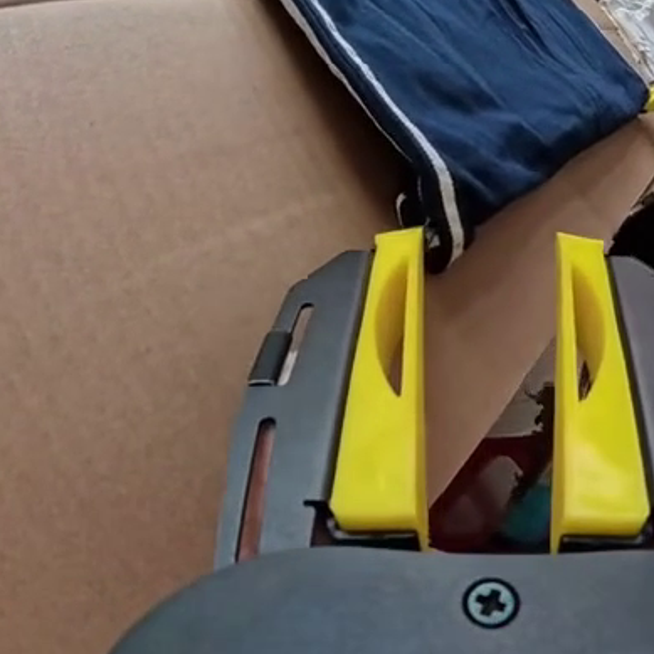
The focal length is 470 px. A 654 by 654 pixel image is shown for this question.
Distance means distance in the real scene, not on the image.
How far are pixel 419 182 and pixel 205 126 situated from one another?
0.140m

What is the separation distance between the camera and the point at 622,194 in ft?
1.853

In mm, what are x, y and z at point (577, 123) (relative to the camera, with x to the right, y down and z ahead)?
(274, -226, 442)

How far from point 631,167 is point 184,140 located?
69.7cm

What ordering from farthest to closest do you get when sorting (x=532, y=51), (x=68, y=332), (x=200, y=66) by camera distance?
1. (x=532, y=51)
2. (x=200, y=66)
3. (x=68, y=332)

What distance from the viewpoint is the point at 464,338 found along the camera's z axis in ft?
1.047

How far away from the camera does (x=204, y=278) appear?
243 mm

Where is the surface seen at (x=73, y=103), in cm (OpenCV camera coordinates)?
(-14.6, -11.0, 22.9)

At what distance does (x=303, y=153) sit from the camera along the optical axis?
0.299 metres

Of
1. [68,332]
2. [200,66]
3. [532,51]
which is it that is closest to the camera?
[68,332]

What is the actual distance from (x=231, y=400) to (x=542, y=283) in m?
0.293

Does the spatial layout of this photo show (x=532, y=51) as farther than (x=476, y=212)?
Yes

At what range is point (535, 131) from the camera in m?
0.383

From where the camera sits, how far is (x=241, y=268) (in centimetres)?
25.5

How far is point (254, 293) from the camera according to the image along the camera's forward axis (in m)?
0.254

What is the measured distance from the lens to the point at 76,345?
0.203 m

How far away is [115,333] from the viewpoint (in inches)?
8.40

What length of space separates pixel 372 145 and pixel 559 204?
0.250m

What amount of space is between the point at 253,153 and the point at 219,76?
61 millimetres

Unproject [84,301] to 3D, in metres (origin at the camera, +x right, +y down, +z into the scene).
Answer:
(-0.111, -0.007, 0.210)

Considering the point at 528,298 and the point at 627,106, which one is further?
the point at 627,106

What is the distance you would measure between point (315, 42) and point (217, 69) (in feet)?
0.240

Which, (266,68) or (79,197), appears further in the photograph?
(266,68)
